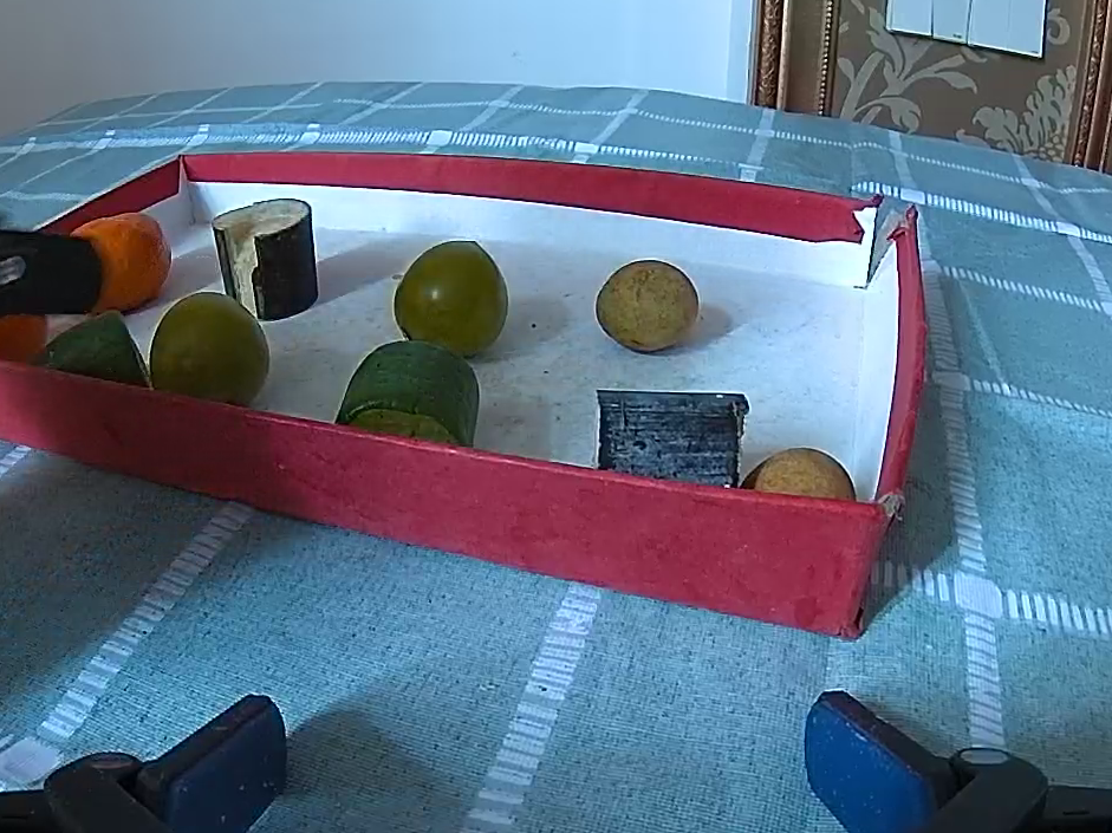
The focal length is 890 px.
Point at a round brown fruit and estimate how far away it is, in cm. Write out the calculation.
Pixel: (644, 305)
Opposite edges: (614, 272), (681, 339)
Apparent size = √((681 - 614)² + (339 - 272)²) = 95 px
Physical size ≈ 2.8 cm
Distance = focal length · physical size / apparent size = 890 · 2.8 / 95 = 26.2 cm
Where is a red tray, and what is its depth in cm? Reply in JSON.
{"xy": [788, 560], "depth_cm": 16.5}
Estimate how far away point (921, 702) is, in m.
0.16
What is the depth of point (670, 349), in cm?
27.1
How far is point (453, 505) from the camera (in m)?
0.18
